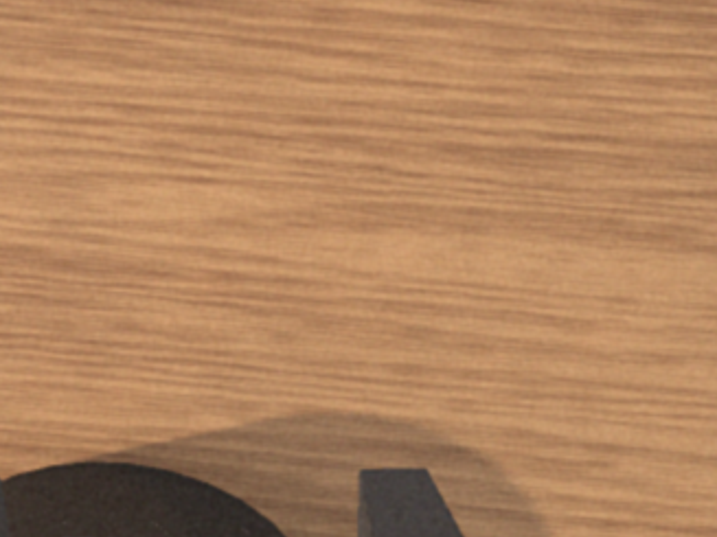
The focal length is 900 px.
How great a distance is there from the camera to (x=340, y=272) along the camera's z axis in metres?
0.19

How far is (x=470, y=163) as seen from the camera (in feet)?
0.58

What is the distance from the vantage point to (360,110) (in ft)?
0.56

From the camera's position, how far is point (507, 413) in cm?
20.7

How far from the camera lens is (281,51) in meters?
0.16

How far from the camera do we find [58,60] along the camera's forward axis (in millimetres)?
160

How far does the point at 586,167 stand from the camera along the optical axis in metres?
0.18
